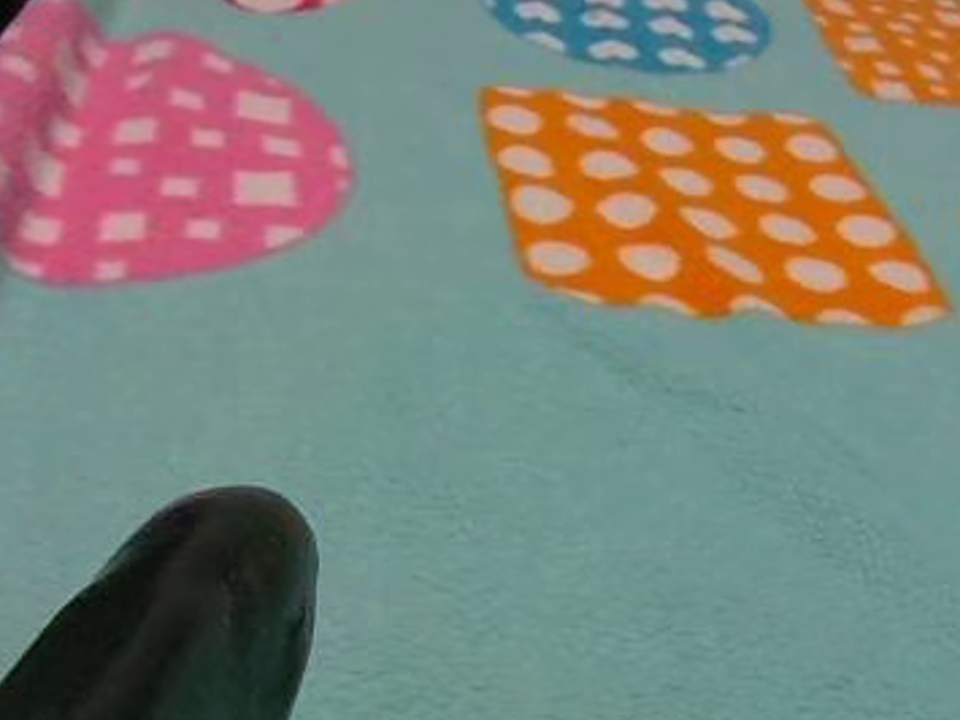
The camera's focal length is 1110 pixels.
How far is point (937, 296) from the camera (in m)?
0.349
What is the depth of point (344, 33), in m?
0.407
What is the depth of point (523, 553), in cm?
23.8
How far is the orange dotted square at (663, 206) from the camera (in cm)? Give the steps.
Real size ≈ 13.7 cm
Edge pixels: (503, 191), (904, 230)
Apparent size = √((904 − 503)² + (230 − 191)²) = 403 px
Depth = focal length × real size ÷ apparent size = 1110 × 13.7 ÷ 403 = 37.7 cm
